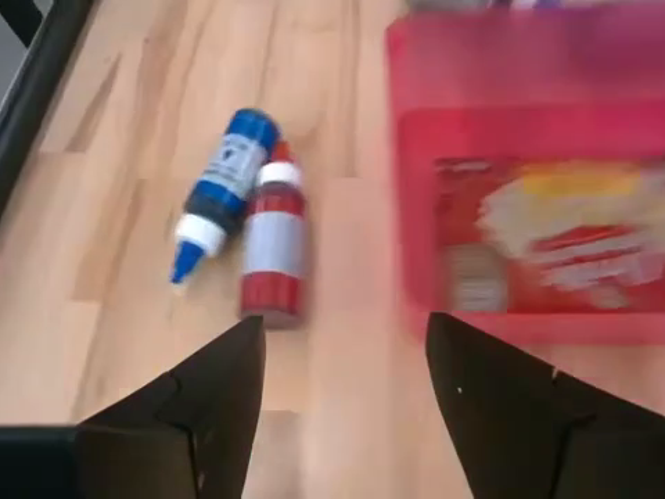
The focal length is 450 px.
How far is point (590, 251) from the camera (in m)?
0.240
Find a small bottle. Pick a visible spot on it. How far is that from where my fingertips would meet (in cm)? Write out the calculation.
Where the fingertips would meet: pixel (352, 332), depth: about 11.0 cm
Small bottle: pixel (216, 203), depth: about 26.4 cm
Ahead = object depth - fingertip depth = 26.4 - 11.0 = 15.4 cm
Right of the fingertips: about -6.5 cm
Down from the fingertips: about -4.9 cm
Distance = sqrt(ahead^2 + right^2 + down^2) = sqrt(15.4^2 + (-6.5)^2 + (-4.9)^2) = 17.4 cm
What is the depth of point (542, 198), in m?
0.258
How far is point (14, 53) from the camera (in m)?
1.859
